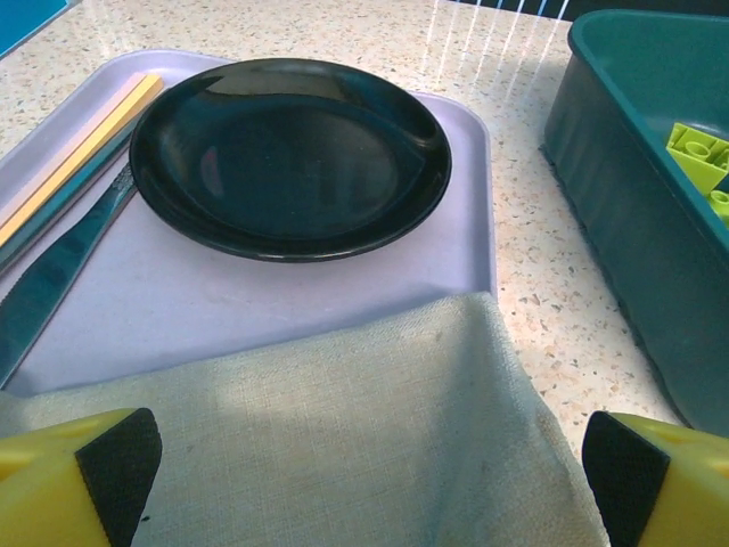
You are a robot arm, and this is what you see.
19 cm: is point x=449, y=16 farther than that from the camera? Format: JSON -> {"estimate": true}
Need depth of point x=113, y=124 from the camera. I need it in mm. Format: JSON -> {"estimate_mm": 228}
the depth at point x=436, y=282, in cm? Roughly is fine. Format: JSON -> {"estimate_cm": 19}
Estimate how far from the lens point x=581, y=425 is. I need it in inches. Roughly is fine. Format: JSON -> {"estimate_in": 6}
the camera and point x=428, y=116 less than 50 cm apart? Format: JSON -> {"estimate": true}
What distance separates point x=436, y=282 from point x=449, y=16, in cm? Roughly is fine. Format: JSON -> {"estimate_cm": 29}
